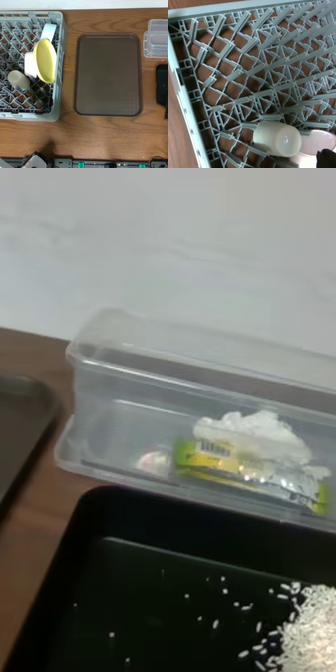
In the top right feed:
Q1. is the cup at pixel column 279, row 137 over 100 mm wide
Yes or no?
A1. No.

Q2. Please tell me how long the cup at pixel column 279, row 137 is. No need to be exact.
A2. 104 mm.

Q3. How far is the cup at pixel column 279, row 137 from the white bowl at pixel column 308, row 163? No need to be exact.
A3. 83 mm.

